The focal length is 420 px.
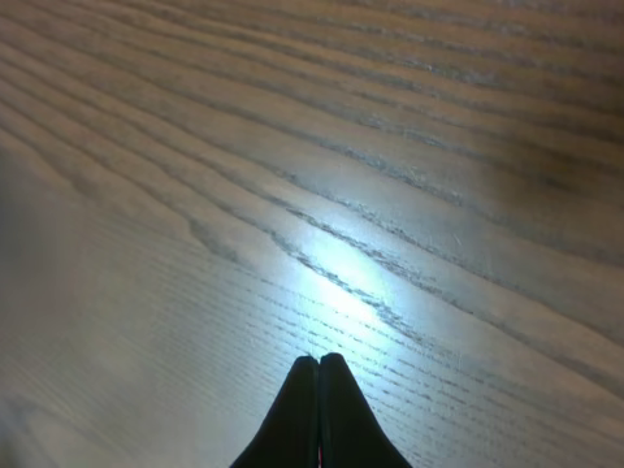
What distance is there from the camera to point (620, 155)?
0.358ft

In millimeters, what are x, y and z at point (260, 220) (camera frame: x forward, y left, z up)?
(170, 21, 6)

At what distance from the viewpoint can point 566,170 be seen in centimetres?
11.6

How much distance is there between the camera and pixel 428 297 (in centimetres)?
14.6

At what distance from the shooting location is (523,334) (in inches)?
5.28

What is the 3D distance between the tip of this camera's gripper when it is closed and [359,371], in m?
0.079

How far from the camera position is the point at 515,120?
0.387ft

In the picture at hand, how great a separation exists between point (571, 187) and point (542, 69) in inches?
1.31

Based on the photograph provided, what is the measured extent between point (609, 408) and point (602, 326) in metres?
0.028

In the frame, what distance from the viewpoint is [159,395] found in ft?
0.786

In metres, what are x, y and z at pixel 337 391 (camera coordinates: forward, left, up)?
(0.073, -0.004, -0.027)

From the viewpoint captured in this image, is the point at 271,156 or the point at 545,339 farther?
the point at 271,156

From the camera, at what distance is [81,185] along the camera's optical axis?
21.8 centimetres

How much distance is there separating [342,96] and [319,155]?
0.022m

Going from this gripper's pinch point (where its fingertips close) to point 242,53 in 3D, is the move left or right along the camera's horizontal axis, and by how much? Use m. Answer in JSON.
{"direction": "left", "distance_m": 0.025}

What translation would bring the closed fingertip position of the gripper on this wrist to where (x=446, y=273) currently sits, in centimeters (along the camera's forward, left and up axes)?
(4.5, -4.5, 2.1)

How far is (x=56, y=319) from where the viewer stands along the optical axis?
0.885 ft

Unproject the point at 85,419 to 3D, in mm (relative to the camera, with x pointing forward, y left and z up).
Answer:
(291, 157, -128)

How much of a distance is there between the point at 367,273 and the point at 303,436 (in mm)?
97

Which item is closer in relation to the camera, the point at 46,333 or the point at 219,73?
the point at 219,73

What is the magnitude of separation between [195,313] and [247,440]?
0.071 meters

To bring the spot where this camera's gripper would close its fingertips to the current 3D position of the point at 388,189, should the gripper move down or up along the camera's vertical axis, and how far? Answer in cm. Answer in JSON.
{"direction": "up", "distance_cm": 4.9}

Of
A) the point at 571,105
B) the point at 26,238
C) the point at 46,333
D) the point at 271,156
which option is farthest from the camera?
the point at 46,333

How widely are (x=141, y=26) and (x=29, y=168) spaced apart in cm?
12.0

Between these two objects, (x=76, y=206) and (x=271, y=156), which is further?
(x=76, y=206)

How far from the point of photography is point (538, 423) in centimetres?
14.0

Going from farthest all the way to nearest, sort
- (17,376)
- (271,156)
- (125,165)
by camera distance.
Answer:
1. (17,376)
2. (125,165)
3. (271,156)
